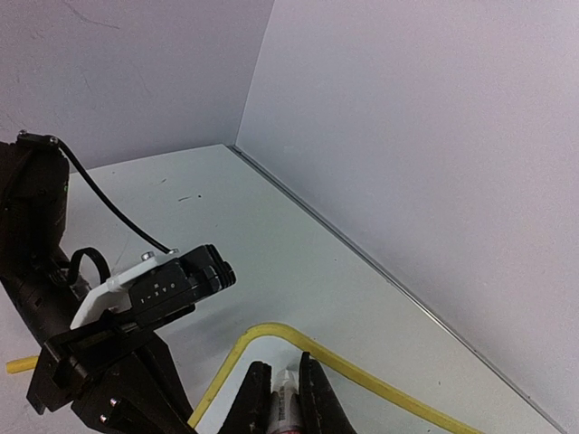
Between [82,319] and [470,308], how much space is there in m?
0.525

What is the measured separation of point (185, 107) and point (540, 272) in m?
0.702

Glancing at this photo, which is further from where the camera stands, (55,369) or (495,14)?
(495,14)

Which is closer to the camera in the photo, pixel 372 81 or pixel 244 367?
pixel 244 367

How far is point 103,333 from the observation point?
0.485 feet

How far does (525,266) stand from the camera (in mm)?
361

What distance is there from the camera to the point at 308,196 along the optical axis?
63.5cm

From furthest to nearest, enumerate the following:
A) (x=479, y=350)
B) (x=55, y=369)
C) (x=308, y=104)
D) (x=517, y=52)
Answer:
(x=308, y=104)
(x=479, y=350)
(x=517, y=52)
(x=55, y=369)

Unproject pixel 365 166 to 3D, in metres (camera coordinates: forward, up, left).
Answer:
(0.526, 0.089, -0.143)

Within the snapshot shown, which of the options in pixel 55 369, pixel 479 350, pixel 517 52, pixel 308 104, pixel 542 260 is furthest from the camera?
pixel 308 104

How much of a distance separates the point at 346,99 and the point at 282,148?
18.6 cm

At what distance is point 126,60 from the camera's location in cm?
44.3

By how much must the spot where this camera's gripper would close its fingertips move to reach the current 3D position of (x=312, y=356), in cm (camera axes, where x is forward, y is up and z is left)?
(4.0, -1.3, -1.2)

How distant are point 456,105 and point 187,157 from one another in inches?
19.95

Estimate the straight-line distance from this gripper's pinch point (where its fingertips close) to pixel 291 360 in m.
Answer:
0.044

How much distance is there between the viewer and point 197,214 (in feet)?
1.608

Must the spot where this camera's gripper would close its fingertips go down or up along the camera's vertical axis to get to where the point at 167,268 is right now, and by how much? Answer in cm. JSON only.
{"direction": "up", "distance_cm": 2.8}

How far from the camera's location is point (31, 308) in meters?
0.147

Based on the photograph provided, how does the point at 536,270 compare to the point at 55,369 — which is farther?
the point at 536,270

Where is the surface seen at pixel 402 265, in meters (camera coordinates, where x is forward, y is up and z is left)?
(0.519, -0.083, -0.211)

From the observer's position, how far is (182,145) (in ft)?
2.130

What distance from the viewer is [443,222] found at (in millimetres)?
447

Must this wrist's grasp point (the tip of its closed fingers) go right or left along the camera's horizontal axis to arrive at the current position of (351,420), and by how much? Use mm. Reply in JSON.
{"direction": "right", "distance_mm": 31}

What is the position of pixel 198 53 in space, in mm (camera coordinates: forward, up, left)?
(534, 320, 163)

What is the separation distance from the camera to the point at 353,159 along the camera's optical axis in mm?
539

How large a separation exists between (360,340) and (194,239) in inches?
10.85

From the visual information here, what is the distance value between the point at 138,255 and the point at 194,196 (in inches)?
6.55
